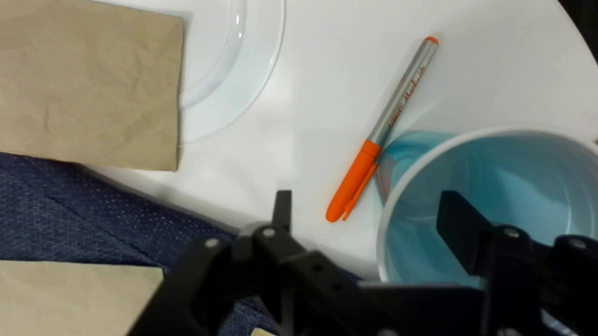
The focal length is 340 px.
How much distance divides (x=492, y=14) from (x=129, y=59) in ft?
0.78

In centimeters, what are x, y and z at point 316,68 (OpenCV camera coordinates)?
(1.0, -6.7, 23.0)

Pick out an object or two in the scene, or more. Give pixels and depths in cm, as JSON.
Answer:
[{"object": "orange-capped marker", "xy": [383, 126], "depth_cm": 23.4}]

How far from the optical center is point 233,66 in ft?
0.76

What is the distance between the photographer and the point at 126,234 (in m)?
0.25

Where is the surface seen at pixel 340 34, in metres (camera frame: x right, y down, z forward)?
(0.025, -0.088, 0.224)

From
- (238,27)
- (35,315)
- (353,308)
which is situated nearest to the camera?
(353,308)

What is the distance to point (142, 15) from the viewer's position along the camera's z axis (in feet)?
0.72

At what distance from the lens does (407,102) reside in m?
0.23

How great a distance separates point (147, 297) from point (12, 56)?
0.20 metres

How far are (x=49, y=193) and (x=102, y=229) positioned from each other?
0.147 ft

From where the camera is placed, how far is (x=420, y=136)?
233 millimetres

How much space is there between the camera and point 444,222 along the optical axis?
6.17 inches

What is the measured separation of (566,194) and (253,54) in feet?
0.63

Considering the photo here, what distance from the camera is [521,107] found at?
0.769 ft

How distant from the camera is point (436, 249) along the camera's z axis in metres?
0.23

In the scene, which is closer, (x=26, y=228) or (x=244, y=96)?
(x=244, y=96)

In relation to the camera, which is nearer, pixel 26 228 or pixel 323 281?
pixel 323 281
